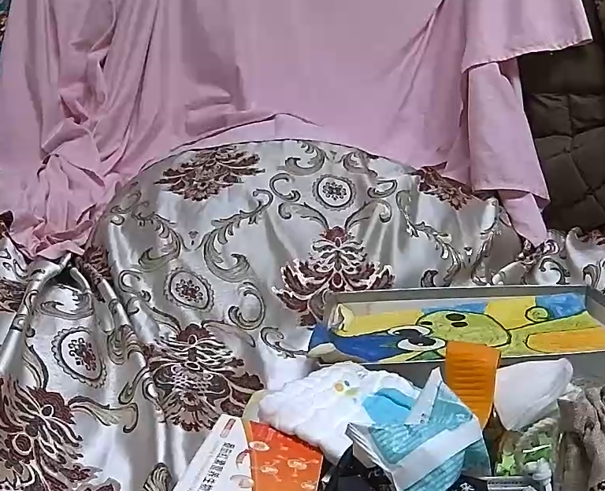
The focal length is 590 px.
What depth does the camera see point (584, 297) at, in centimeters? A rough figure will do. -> 71 centimeters
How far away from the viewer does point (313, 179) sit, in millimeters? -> 875 millimeters
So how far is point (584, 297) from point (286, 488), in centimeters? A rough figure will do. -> 56 centimeters
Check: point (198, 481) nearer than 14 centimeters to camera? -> no
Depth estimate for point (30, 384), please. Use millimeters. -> 407 millimeters
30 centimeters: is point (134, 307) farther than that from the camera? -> yes
